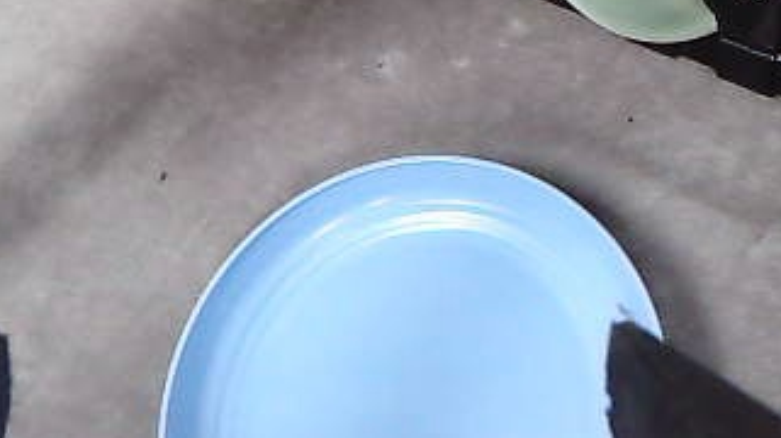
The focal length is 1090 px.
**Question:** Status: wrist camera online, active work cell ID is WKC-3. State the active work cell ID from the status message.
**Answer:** The active work cell ID is WKC-3.

**Question:** How far forward must the end effector still travel before its fingertips draw even with the blue plate at (407, 410)?
**Answer:** 9.7 in.

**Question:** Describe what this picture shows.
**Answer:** A light blue plate sits on a grey surface, with a dark gripper finger overlapping its right edge and a pale green object partly in view at the top right.

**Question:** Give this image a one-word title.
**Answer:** Plate

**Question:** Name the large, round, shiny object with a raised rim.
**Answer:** A light blue plate

